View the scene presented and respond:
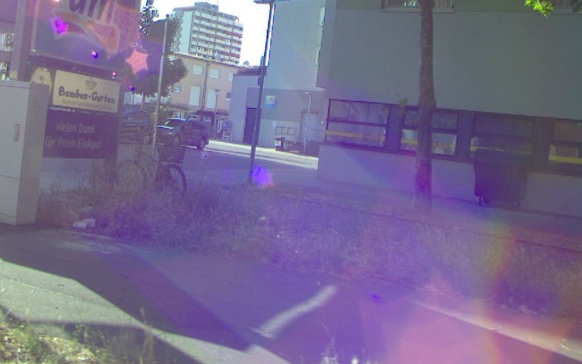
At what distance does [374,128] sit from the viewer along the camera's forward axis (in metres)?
20.4

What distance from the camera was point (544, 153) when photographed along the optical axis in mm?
18699

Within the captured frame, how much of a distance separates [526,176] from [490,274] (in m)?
11.9

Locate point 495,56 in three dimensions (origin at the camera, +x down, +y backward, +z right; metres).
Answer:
(-3.36, -19.01, 5.47)

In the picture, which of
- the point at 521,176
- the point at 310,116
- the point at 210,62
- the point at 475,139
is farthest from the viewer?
the point at 210,62

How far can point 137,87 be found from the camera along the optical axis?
112 feet

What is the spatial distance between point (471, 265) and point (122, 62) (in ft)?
17.6

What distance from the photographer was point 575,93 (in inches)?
724

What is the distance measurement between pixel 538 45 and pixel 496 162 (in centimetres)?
337

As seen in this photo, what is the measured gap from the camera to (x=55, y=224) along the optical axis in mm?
7132

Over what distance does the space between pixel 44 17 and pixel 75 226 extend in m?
2.56

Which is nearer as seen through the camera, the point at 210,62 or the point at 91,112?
the point at 91,112

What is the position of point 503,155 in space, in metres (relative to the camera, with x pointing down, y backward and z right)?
(-0.73, -18.11, 5.32)

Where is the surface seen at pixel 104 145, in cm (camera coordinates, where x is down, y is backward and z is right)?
(-49, -906, -270)

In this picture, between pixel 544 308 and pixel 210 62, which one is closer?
pixel 544 308

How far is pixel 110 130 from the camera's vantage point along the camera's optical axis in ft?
29.9

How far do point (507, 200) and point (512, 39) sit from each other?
428cm

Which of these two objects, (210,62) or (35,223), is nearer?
(35,223)

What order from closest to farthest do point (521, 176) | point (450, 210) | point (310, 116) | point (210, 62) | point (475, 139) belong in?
point (450, 210), point (521, 176), point (475, 139), point (310, 116), point (210, 62)

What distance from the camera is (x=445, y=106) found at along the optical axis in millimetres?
19525

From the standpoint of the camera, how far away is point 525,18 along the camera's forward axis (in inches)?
737

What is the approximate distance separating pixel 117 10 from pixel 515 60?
13.0 meters

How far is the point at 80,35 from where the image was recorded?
323 inches
